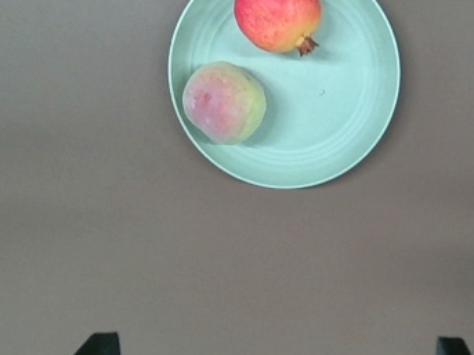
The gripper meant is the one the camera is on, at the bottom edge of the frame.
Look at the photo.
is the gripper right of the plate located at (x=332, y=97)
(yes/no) no
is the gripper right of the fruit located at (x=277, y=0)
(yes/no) yes
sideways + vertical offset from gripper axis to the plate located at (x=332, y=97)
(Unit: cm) right 2.8 centimeters, up 7.3 centimeters
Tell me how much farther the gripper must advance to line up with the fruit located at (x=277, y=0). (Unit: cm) approx. 31.2 centimeters
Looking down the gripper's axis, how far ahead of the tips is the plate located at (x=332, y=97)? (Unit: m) approx. 0.386 meters
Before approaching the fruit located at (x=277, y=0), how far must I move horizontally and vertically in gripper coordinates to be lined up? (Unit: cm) left 2.2 centimeters, up 15.6 centimeters
